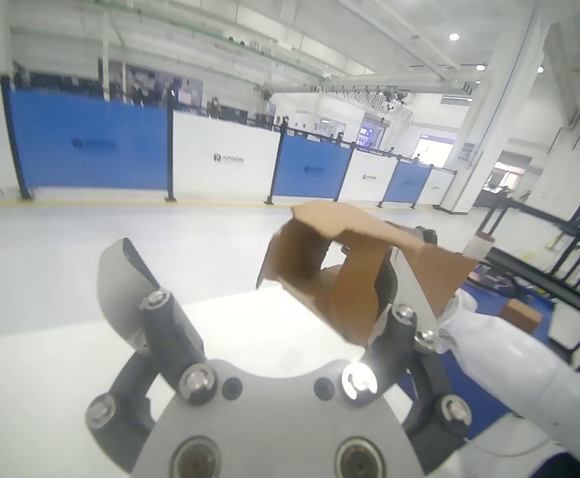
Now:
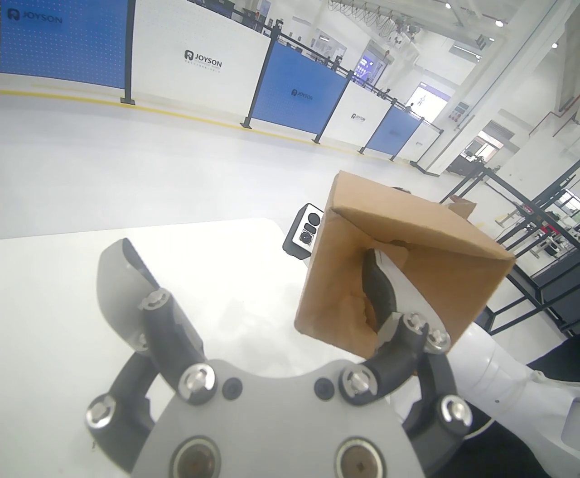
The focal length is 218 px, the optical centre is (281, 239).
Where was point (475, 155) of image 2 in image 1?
[499, 186]
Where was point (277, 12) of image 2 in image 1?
[282, 111]
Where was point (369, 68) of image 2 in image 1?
[369, 134]
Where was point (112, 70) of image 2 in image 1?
[157, 178]
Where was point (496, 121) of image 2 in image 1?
[508, 150]
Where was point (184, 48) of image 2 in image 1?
[213, 152]
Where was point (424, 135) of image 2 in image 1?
[438, 179]
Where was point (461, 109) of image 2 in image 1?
[468, 148]
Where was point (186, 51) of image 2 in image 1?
[215, 155]
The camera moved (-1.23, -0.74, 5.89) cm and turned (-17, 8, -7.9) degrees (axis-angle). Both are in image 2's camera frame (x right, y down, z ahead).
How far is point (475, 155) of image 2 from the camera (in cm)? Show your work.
In image 1: (499, 186)
Lens distortion: too large to triangulate
Depth by eye ≈ 573.2 cm
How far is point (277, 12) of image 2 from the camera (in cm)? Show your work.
In image 1: (282, 111)
Lens distortion: too large to triangulate
Depth by eye ≈ 417.3 cm
